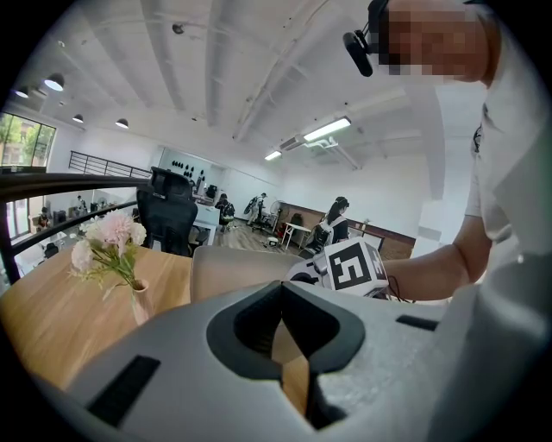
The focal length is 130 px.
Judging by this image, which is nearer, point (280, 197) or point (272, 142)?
point (272, 142)

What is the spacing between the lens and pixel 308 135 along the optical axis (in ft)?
8.196

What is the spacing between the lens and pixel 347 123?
5.693 feet

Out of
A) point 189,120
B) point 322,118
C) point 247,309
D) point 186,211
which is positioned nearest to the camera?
point 247,309

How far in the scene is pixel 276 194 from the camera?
5633 millimetres

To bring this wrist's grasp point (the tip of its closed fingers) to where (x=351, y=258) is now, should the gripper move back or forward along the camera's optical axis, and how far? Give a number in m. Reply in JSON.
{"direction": "forward", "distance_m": 0.041}

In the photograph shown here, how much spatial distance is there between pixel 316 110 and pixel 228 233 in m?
3.727

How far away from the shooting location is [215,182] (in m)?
5.444

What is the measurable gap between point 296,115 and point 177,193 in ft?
10.602

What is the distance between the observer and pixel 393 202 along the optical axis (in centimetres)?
213.1

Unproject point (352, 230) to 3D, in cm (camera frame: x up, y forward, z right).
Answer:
(-22.2, 235.1, 147.9)

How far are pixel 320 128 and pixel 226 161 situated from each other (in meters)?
4.203

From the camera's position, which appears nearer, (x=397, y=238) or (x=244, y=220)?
(x=397, y=238)

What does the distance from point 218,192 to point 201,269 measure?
18.907 ft

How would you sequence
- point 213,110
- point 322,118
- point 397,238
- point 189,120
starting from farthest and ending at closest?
1. point 189,120
2. point 213,110
3. point 322,118
4. point 397,238

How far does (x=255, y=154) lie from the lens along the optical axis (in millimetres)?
5237

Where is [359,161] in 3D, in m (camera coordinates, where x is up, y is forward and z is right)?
(1.510, 2.954, 2.170)

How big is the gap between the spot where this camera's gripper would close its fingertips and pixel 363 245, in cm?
11.1

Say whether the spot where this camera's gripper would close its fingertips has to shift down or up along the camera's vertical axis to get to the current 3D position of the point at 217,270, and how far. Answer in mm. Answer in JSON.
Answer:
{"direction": "down", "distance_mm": 97}

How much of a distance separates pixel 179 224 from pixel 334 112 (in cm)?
319.9

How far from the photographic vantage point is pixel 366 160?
2.769 metres

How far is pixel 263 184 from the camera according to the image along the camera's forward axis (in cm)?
546.8

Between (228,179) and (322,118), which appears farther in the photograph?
(228,179)

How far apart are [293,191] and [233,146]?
3.198 metres

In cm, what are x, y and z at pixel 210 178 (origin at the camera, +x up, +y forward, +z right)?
(184.7, 539.6, -305.2)

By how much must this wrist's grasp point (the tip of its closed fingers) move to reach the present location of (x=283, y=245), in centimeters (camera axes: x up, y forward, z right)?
(-78.5, 389.7, 18.4)

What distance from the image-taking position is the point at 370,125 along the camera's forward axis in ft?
6.130
